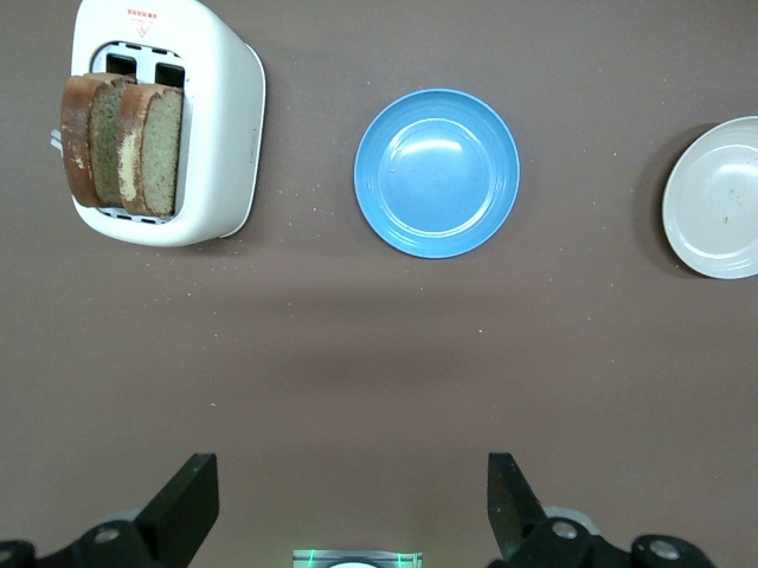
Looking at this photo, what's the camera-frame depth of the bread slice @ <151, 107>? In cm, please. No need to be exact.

Maybe 34 cm.

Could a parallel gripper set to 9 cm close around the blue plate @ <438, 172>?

nope

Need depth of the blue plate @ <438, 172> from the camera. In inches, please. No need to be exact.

Approximately 22 in.

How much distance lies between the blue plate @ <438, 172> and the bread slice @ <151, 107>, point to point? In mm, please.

That's roughly 330 mm.

